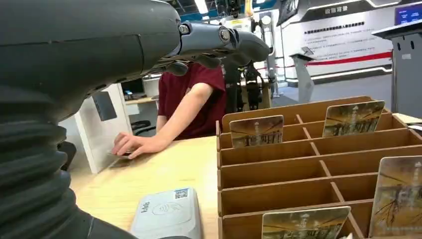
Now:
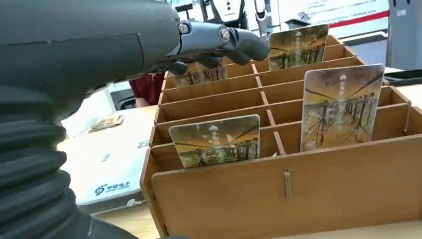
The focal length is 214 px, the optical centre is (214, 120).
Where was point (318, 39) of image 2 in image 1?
[373, 112]
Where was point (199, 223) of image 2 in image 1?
out of view
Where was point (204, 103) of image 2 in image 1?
[263, 168]
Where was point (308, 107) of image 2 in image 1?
[381, 189]
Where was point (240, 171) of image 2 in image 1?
out of view
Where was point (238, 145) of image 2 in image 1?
[321, 228]
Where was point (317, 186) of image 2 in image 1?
out of view
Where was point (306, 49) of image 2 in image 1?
[361, 120]
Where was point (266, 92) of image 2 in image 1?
[325, 160]
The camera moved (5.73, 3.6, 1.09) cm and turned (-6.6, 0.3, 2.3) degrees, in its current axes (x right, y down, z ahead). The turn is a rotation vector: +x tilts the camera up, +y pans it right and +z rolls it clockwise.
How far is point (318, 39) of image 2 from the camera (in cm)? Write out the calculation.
Match in image 1: (373, 112)
Lens distortion: small
Corrected for the turn = (373, 112) rotated by (6.6, -0.3, -2.3) degrees = (372, 81)
Parallax in x = 372 − 318 = 54 px
Pixels from centre = 372 − 214 = 158 px
Depth = (focal length × move right − pixels from centre × move ahead) ÷ parallax = (214 × 5.73 − 158 × 1.09) ÷ 54 = (1226.22 − 172.22) ÷ 54 = 1054 ÷ 54 = 19.5 cm
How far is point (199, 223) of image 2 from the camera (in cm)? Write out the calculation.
Match in image 1: out of view, so can't triangulate
Estimated depth ≈ 16.0 cm
